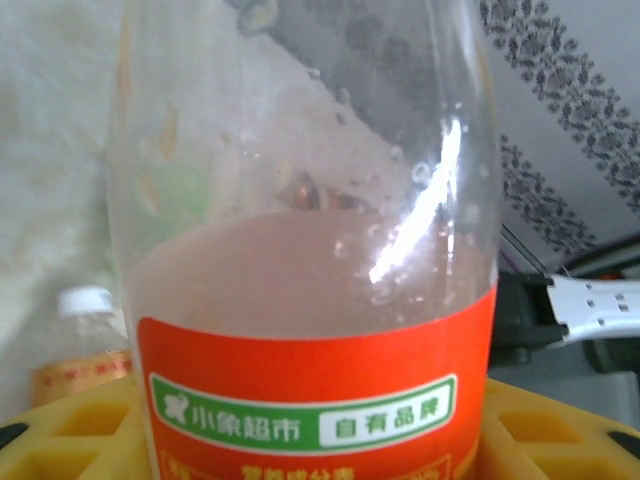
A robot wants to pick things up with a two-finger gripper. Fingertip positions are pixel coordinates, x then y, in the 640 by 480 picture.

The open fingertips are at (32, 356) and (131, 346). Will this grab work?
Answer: No

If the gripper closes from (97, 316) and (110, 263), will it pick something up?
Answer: No

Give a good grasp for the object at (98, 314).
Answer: [[82, 342], [87, 284]]

